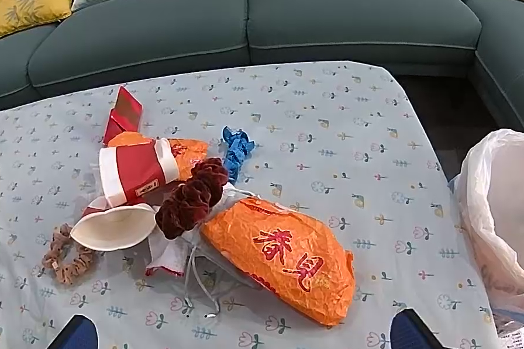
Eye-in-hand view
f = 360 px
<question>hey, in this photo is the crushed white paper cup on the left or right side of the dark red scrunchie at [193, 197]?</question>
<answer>left</answer>
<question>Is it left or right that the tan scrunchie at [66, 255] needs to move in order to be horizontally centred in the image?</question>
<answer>right</answer>
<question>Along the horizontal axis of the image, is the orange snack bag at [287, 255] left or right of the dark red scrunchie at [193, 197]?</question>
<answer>right</answer>
